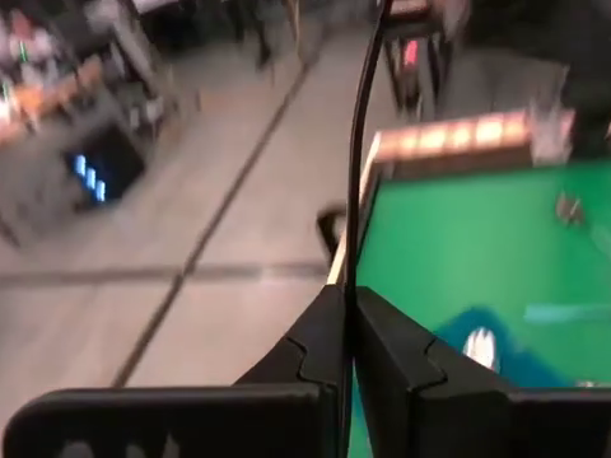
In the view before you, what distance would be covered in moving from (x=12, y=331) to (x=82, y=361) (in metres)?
0.681

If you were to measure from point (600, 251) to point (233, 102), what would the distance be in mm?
3583

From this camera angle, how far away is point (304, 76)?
3645 mm

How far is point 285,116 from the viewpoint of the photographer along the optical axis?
3.162m

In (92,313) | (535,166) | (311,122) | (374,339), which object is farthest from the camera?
(311,122)

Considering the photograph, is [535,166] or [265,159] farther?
[265,159]

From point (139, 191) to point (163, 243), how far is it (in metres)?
0.832

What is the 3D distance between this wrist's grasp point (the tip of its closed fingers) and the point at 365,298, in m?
0.015

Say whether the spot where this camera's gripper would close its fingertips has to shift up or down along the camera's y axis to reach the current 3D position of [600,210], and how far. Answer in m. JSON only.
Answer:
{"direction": "up", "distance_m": 0.047}

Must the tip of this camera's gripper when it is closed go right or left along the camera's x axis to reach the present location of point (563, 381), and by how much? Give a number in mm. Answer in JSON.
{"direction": "right", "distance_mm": 238}

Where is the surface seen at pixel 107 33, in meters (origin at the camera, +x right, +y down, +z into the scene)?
(-1.498, -1.480, 3.130)

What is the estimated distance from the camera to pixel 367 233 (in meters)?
0.713

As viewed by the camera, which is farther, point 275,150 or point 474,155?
point 275,150

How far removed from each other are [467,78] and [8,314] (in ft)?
9.779

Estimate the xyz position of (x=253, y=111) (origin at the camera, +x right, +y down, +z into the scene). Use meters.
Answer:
(-0.427, -0.978, 3.446)

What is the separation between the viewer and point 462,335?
472mm

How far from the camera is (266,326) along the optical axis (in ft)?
5.591

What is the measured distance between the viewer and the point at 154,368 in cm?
173.2

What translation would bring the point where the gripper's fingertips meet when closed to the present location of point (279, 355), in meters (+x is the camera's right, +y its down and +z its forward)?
(-0.016, 0.001, -0.040)

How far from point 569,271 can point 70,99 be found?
138.20 inches

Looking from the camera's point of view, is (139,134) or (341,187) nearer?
(341,187)

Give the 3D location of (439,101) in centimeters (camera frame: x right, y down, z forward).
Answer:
(73.1, -69.5, 223.4)

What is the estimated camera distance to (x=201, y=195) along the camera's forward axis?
8.837 feet

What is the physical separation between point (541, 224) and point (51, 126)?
11.215ft

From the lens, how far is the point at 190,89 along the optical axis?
14.670 ft

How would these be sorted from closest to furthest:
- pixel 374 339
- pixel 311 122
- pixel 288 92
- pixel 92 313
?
pixel 374 339
pixel 92 313
pixel 311 122
pixel 288 92

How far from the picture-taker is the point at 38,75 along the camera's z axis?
3025 mm
